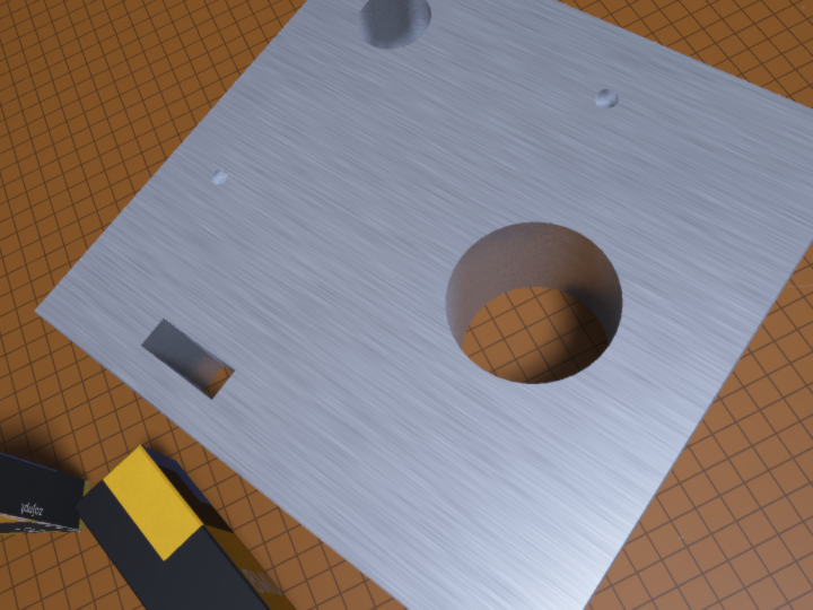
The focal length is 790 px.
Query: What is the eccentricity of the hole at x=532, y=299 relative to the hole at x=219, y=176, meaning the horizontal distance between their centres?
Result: roughly 11.6 centimeters
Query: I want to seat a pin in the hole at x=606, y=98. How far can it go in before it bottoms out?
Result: roughly 0.8 centimeters
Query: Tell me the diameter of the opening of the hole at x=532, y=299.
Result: roughly 5.2 centimeters
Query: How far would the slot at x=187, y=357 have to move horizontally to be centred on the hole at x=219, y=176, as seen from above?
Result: roughly 6.5 centimeters
